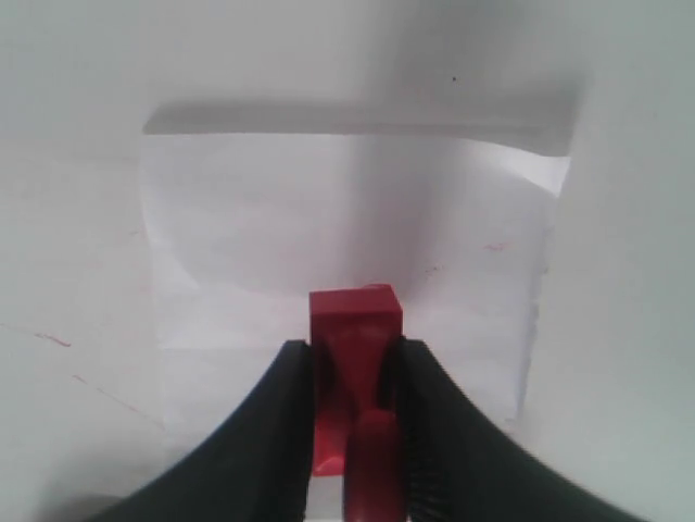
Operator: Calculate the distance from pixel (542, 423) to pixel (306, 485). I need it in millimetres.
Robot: 121 mm
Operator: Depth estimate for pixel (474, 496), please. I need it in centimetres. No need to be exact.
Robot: 6 cm
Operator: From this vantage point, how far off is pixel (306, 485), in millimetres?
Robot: 66 mm
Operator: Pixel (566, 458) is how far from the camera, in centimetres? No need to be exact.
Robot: 17 cm
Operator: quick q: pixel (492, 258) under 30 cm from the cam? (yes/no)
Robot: Yes
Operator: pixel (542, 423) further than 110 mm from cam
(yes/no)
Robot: Yes
